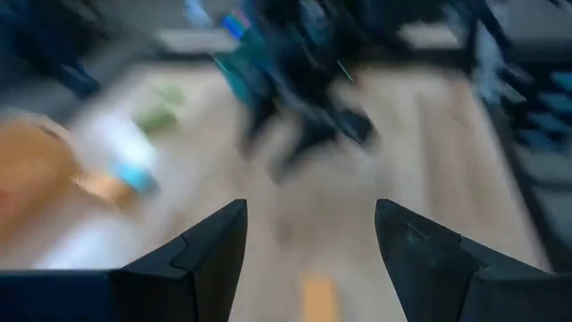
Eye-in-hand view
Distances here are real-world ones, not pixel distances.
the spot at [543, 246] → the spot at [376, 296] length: 18 cm
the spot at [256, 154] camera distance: 43 cm
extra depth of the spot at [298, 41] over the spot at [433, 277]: 20 cm
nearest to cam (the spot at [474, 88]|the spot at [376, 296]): the spot at [376, 296]
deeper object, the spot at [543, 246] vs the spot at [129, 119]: the spot at [129, 119]
